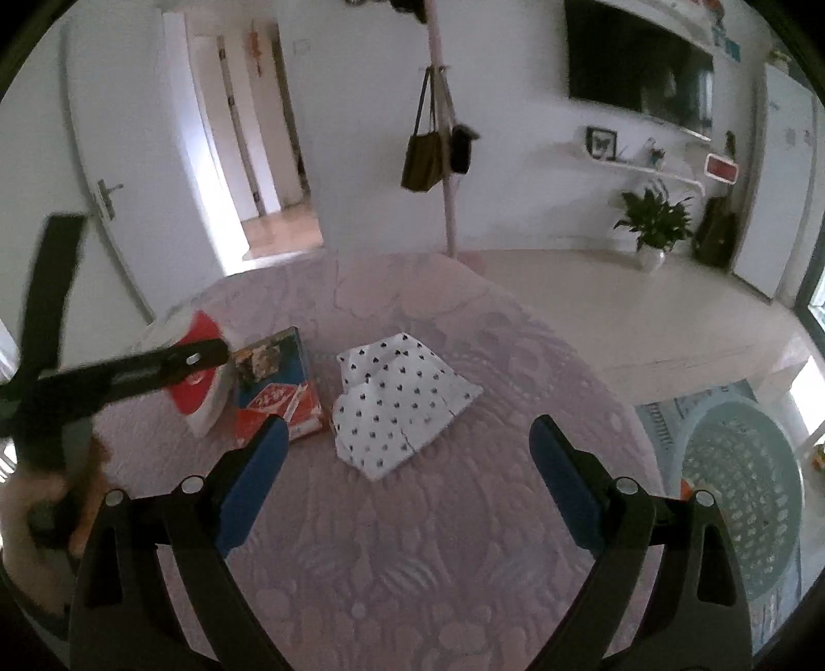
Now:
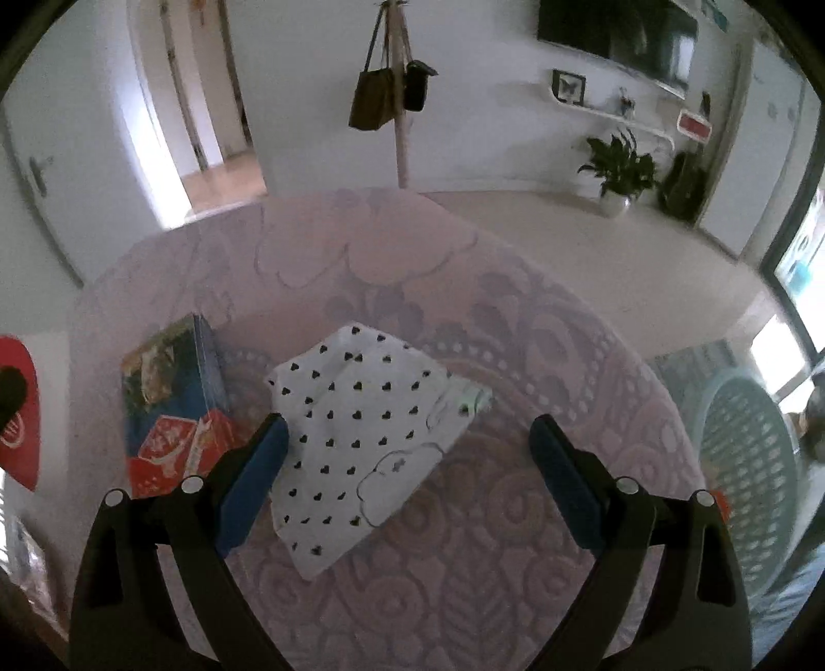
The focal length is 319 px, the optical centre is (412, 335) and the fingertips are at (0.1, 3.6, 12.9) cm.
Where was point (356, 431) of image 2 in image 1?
[398, 397]
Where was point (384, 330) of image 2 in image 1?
[421, 341]
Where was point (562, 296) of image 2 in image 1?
[541, 327]
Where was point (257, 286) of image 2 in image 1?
[336, 316]
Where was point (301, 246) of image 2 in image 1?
[367, 292]
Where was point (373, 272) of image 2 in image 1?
[416, 310]
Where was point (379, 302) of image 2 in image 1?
[418, 328]
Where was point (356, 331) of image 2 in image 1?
[405, 338]
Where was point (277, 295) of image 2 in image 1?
[349, 323]
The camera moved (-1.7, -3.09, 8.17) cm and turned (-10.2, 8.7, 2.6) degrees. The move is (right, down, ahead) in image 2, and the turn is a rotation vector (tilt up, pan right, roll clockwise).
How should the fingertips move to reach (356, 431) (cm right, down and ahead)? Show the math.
Match in image 1: (398, 397)
Lens distortion: small
Corrected for the turn = (398, 397) rotated by (10.2, -8.7, -2.6) degrees = (351, 342)
Shift in y = 342 - 431 = -89 px
Pixels from centre = 342 - 335 = 7 px
Depth = (focal length * move down - pixels from centre * move ahead) / shift = (319 * (-3.09) - 7 * 8.17) / (-89) = (-985.71 - 57.19) / (-89) = -1042.9 / (-89) = 11.7 cm
Right of the camera = (x - centre x) * depth / focal length = (356 - 412) * 11.7 / 319 = -2.1 cm
Down from the camera = (y - centre y) * depth / focal length = (431 - 335) * 11.7 / 319 = 3.5 cm
Offset = (right, down, depth) - fingertips = (-2.1, 3.5, 11.7) - (0.1, 3.6, 12.9) = (-2.2, -0.1, -1.2) cm
Would closing now pinch that exact spot? maybe
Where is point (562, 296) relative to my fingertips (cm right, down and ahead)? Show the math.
Match in image 1: (541, 327)
Lens distortion: small
Corrected for the turn = (541, 327) rotated by (10.2, -8.7, -2.6) degrees = (488, 266)
Shift in x = 488 - 562 = -74 px
Pixels from centre = 488 - 412 = 76 px
Depth = (focal length * move right - pixels from centre * move ahead) / shift = (319 * (-1.7) - 76 * 8.17) / (-74) = (-542.3 - 620.92) / (-74) = -1163.22 / (-74) = 15.7 cm
Right of the camera ~ 8.0 cm
Down from the camera ~ -2.1 cm
Offset = (right, down, depth) - fingertips = (8.0, -2.1, 15.7) - (0.1, 3.6, 12.9) = (7.9, -5.7, 2.8) cm
Would closing now pinch that exact spot? no
